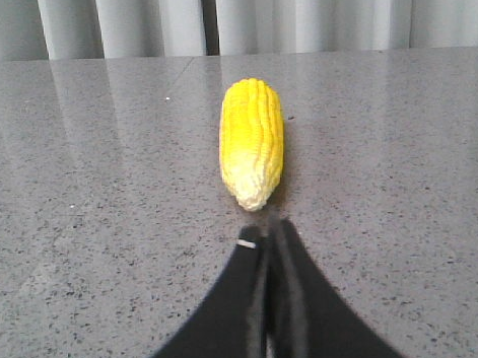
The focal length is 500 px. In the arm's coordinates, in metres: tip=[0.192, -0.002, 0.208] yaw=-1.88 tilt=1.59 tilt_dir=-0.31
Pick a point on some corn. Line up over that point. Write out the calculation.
Corn: at (252, 142)
Spot straight below the gripper: below the picture
Error right in the picture ≈ -0.015 m
Error up in the picture ≈ 0.205 m
Picture right, in the arm's axes = (cos(yaw), sin(yaw)) = (cos(-1.88), sin(-1.88)) = (-0.304, -0.953)
Picture up, in the arm's axes = (-sin(yaw), cos(yaw)) = (0.953, -0.304)
Move = error right × picture right + error up × picture up = -0.015 × (-0.304, -0.953) + 0.205 × (0.953, -0.304) = (0.200, -0.048) m
Target = tip + move = (0.192, -0.002) + (0.200, -0.048) = (0.392, -0.050) m
Length of the move = √(0.200² + (-0.048)²) = 0.206 m
Lined up to begin with (within 0.02 m)? 0.206 ≥ 0.02, so no
